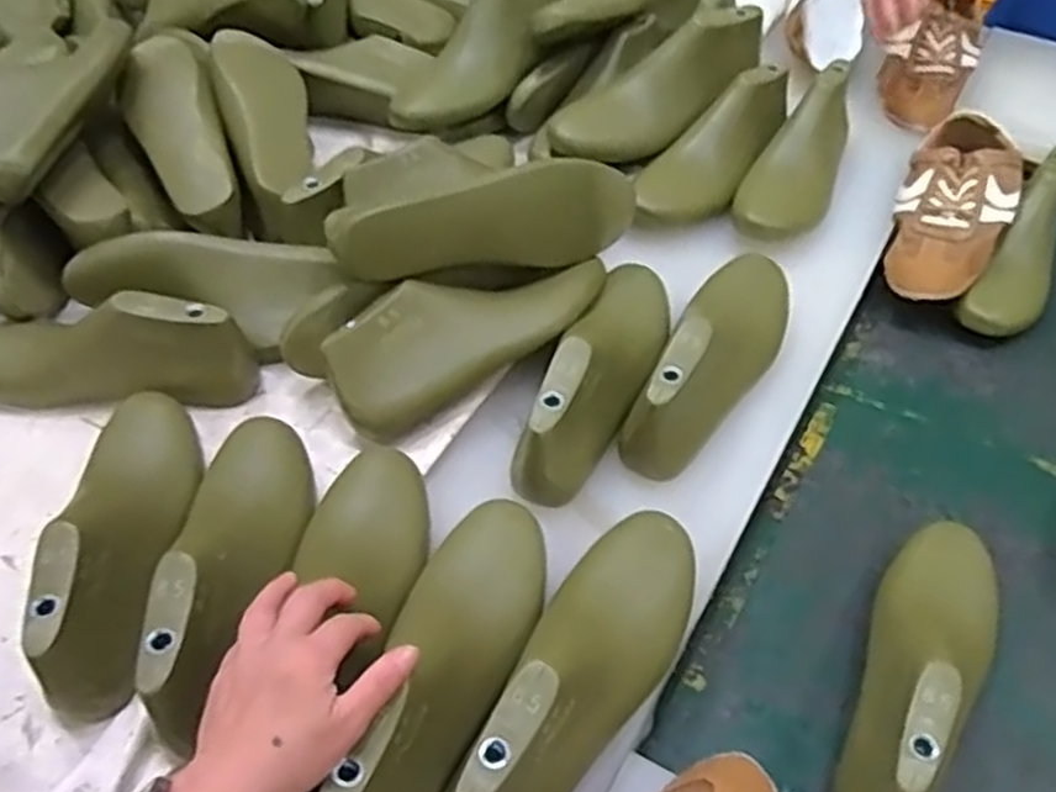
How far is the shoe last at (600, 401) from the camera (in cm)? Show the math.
Opposite edges: (653, 271), (525, 498)
Physical size across the view: about 20.3 cm
Size in the image = sqrt((653 - 525)^2 + (498 - 271)^2) = 261 px
Focal length: about 890 px
Distance = focal length * physical size / size in the image = 890 * 20.3 / 261 = 69.2 cm
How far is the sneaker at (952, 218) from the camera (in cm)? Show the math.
Opposite edges: (987, 117), (919, 302)
Physical size across the view: about 19.3 cm
Size in the image = sqrt((987 - 919)^2 + (302 - 117)^2) = 197 px
Distance = focal length * physical size / size in the image = 890 * 19.3 / 197 = 87.2 cm
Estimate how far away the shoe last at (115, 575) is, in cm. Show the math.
Opposite edges: (158, 393), (56, 715)
Physical size across the view: about 22.8 cm
Size in the image = sqrt((158 - 56)^2 + (715 - 393)^2) = 338 px
Distance = focal length * physical size / size in the image = 890 * 22.8 / 338 = 60.0 cm
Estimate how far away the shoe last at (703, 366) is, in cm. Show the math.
Opposite edges: (776, 263), (636, 474)
Physical size across the view: about 20.1 cm
Size in the image = sqrt((776 - 636)^2 + (474 - 263)^2) = 253 px
Distance = focal length * physical size / size in the image = 890 * 20.1 / 253 = 70.7 cm
